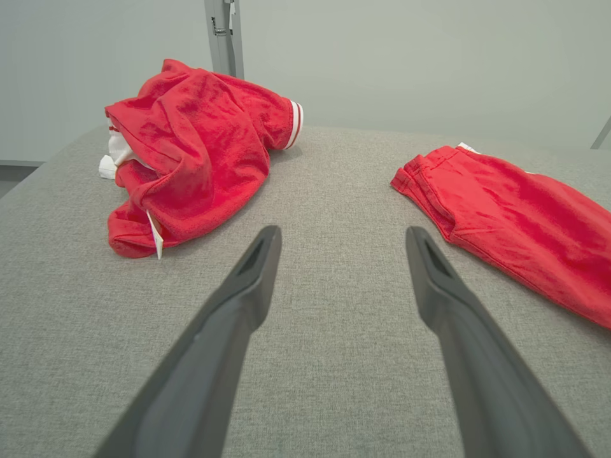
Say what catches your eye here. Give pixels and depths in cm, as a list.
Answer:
- metal post [224,39]: 64.1 cm
- shorts [562,254]: 23.6 cm

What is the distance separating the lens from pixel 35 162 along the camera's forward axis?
2.796 feet

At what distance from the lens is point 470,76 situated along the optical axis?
2.133ft

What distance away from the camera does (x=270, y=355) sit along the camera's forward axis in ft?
0.678

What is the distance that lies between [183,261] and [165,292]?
0.090ft

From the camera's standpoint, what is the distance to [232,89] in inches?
12.43

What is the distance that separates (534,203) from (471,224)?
82mm

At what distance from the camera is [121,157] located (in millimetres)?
288

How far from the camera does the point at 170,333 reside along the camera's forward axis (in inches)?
8.50

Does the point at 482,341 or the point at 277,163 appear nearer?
the point at 482,341

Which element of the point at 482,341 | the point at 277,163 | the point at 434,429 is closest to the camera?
the point at 482,341

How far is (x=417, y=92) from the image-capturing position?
2.240 ft

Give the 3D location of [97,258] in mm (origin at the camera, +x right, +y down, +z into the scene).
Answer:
(-165, 23, 257)

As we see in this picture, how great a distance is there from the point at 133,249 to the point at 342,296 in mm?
165

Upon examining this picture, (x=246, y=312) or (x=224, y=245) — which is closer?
(x=246, y=312)

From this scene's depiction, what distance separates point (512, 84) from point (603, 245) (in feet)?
1.980

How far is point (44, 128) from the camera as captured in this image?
2.584 feet

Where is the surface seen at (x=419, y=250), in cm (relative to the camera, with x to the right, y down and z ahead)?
(3.4, 0.7, 9.1)
